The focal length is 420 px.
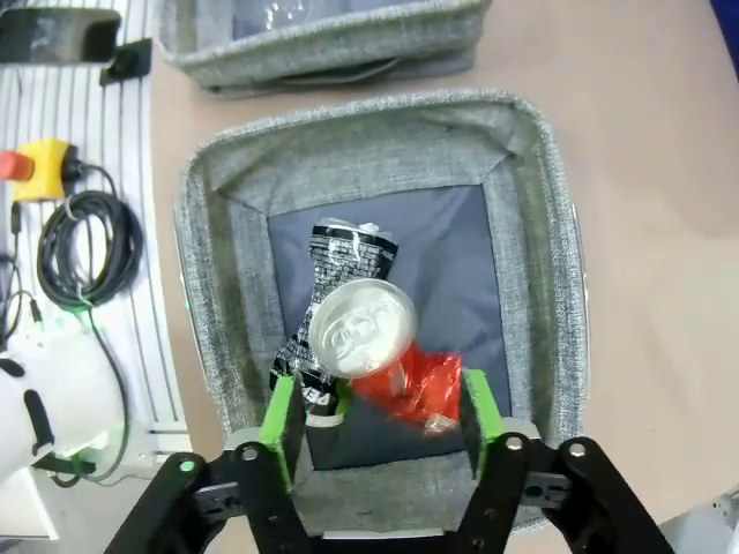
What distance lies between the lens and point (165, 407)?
0.452 metres

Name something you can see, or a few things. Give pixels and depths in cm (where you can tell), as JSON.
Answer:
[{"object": "red can", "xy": [416, 387]}, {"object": "basket", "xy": [530, 264], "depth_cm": 28.2}]

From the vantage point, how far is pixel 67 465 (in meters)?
0.414

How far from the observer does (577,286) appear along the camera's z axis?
22.2 centimetres

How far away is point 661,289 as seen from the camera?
30.4cm

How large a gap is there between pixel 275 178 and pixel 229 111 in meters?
0.077

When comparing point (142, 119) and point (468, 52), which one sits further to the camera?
point (142, 119)

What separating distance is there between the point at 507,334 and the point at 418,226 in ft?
0.336

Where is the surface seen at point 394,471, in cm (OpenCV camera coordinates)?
(1.9, 14.6, 30.4)

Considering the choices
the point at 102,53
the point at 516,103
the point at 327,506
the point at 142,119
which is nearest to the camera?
the point at 516,103

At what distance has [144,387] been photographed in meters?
0.449

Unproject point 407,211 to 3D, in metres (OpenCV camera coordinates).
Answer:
(0.026, -0.052, 0.295)

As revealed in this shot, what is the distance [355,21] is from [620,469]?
0.418 meters

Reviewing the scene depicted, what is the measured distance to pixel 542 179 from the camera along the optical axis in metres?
0.237

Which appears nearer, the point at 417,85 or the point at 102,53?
the point at 417,85

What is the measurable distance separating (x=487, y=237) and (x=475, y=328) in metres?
0.067

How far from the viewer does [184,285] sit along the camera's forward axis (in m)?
0.230

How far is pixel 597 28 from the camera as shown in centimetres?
28.8
